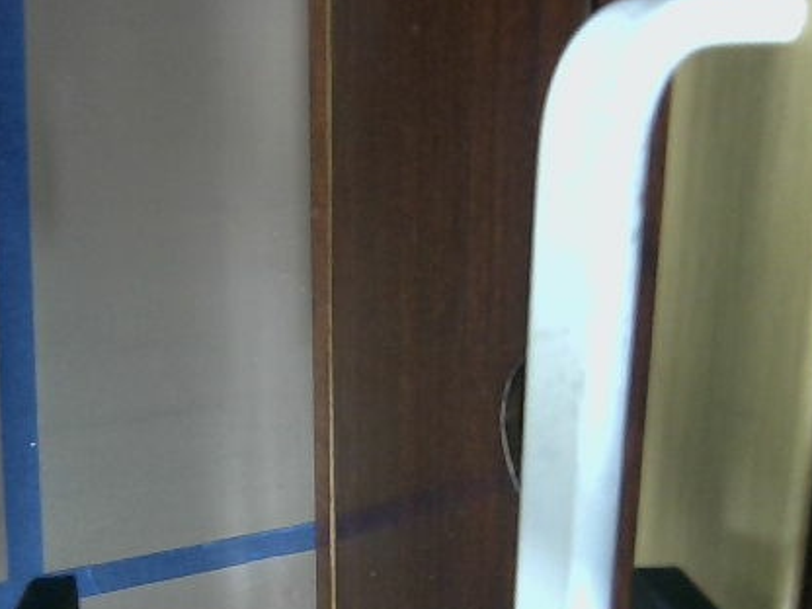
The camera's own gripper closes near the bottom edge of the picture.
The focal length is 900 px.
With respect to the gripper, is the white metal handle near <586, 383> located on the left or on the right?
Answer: right
